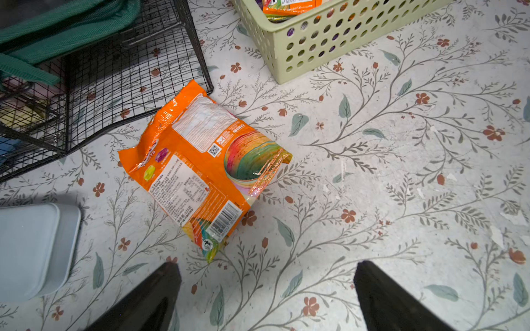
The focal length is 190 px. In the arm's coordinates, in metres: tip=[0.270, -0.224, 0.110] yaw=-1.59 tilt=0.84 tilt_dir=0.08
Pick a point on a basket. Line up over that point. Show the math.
Basket: pixel (299, 44)
Where the gripper would land: (275, 255)
Offset right in the picture: about 0.033 m
Offset up in the picture: about 0.202 m
Picture right, in the arm's axes = (cos(yaw), sin(yaw)) = (cos(-1.59), sin(-1.59)) = (-0.019, -1.000)
Picture up, in the arm's axes = (-sin(yaw), cos(yaw)) = (1.000, -0.019)
Move = offset right * picture right + offset up * picture up = 0.033 * (-0.019, -1.000) + 0.202 * (1.000, -0.019) = (0.201, -0.037) m
Goal = tip + move = (0.270, -0.224) + (0.201, -0.037) = (0.471, -0.261) m
Distance to move = sqrt(0.201^2 + (-0.037)^2) = 0.204 m
Already lined up (within 0.02 m)? 0.204 >= 0.02, so no
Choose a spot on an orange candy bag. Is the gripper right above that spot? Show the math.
Orange candy bag: pixel (205, 163)
Where the gripper would land: (275, 255)
Offset right in the picture: about -0.071 m
Offset up in the picture: about 0.085 m
Picture right, in the arm's axes = (cos(yaw), sin(yaw)) = (cos(-1.59), sin(-1.59)) = (-0.019, -1.000)
Picture up, in the arm's axes = (-sin(yaw), cos(yaw)) = (1.000, -0.019)
Move = offset right * picture right + offset up * picture up = -0.071 * (-0.019, -1.000) + 0.085 * (1.000, -0.019) = (0.086, 0.069) m
Goal = tip + move = (0.270, -0.224) + (0.086, 0.069) = (0.356, -0.155) m
Distance to move = sqrt(0.086^2 + 0.069^2) = 0.110 m
Lined up (within 0.02 m)? 0.110 >= 0.02, so no
